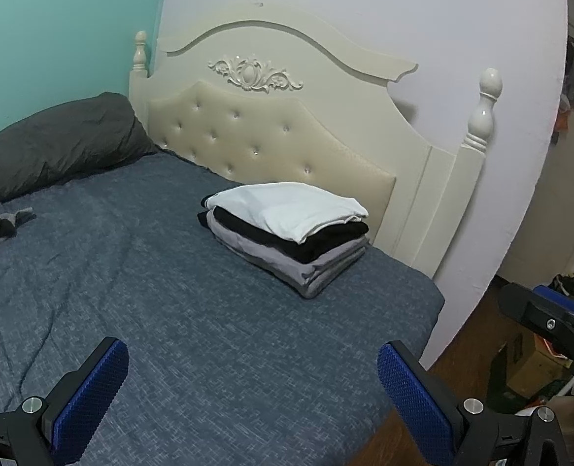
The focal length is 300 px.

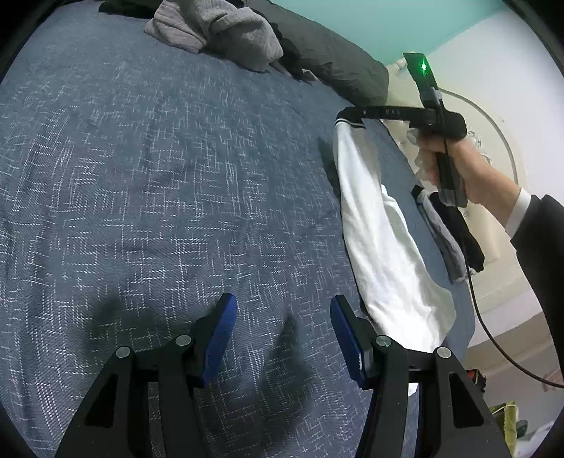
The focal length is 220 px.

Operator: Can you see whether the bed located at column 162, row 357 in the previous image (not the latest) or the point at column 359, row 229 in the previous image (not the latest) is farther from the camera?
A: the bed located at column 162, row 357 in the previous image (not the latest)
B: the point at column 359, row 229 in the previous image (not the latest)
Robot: B: the point at column 359, row 229 in the previous image (not the latest)
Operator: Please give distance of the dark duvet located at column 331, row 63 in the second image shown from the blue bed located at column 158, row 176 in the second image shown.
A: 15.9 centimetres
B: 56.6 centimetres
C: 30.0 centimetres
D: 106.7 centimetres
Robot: D: 106.7 centimetres
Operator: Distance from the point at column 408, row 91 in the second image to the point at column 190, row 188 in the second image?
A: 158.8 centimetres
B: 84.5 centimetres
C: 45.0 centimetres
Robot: A: 158.8 centimetres
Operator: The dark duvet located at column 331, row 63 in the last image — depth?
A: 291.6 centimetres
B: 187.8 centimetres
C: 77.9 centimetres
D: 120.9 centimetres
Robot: C: 77.9 centimetres
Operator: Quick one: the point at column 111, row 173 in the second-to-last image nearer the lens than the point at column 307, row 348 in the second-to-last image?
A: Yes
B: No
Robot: B: No
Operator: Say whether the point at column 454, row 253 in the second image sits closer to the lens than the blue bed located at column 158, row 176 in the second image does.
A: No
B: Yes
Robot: A: No
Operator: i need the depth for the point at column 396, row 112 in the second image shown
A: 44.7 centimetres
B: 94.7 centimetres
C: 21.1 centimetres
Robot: C: 21.1 centimetres
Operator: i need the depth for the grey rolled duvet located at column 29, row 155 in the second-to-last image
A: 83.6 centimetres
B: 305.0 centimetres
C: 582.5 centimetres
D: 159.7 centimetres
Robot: A: 83.6 centimetres
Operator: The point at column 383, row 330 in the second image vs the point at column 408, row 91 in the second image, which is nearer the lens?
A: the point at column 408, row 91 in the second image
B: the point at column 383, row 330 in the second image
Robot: B: the point at column 383, row 330 in the second image
